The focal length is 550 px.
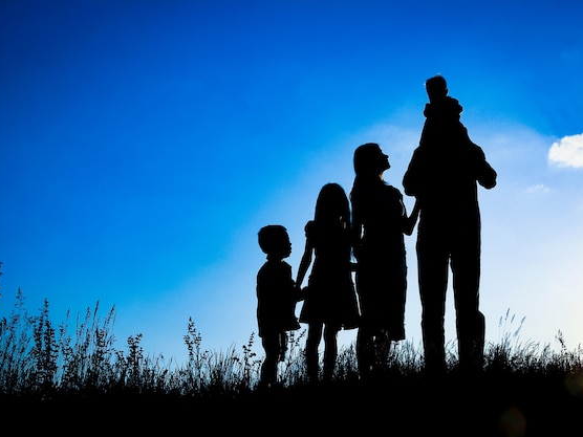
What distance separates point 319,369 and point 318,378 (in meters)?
0.42

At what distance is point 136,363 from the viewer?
5714 millimetres

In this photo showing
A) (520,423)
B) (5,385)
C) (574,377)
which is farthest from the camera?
(5,385)

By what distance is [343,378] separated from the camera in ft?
16.3

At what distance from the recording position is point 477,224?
188 inches

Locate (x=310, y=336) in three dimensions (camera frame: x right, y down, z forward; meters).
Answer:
(0.21, 1.25, 5.87)

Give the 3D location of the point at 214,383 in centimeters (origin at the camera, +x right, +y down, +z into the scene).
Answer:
(-70, 150, 504)

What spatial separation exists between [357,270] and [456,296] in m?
1.16

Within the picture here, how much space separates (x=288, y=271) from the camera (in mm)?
6289

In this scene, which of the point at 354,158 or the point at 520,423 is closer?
the point at 520,423

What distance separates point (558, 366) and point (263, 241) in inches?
127

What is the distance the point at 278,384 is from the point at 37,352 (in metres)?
2.99

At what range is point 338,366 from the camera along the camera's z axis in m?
5.54

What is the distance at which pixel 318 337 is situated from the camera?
5.85 meters

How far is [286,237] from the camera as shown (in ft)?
20.8

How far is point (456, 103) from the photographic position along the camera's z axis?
16.6 feet

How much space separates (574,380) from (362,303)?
1905mm

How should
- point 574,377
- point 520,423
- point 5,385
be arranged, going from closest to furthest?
point 520,423 < point 574,377 < point 5,385

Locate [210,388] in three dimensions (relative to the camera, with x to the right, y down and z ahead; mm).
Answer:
(-718, 1501, 4893)

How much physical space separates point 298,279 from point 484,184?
7.24 feet

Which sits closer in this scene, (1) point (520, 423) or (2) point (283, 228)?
(1) point (520, 423)

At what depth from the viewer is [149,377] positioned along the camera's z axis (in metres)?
5.29

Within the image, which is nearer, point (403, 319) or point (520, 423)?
point (520, 423)
